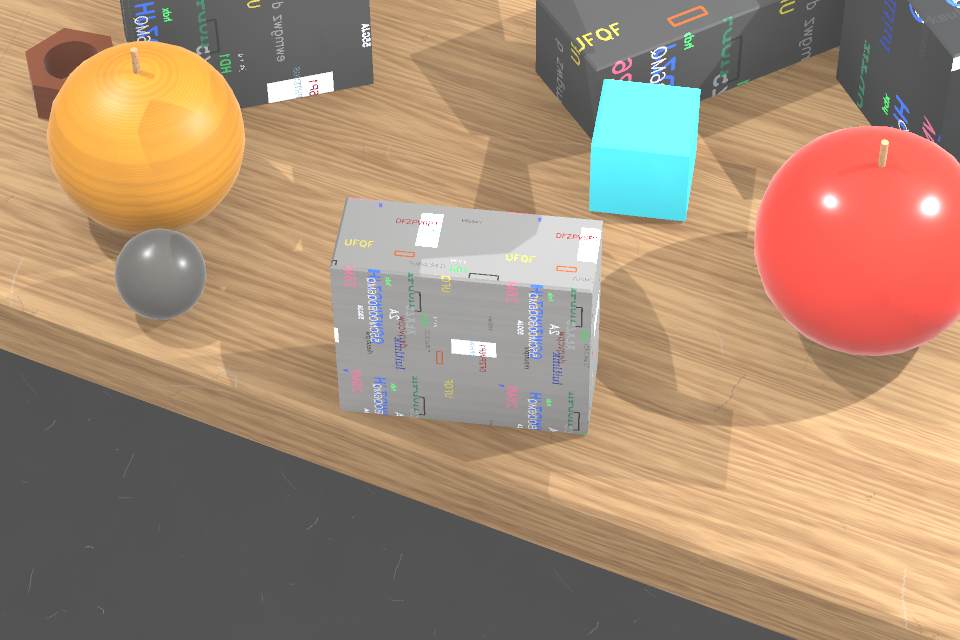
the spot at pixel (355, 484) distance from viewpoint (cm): 173.1
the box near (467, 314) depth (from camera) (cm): 86.1
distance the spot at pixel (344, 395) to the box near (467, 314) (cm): 6.3
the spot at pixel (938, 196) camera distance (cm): 87.7
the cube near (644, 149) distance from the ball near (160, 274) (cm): 17.3
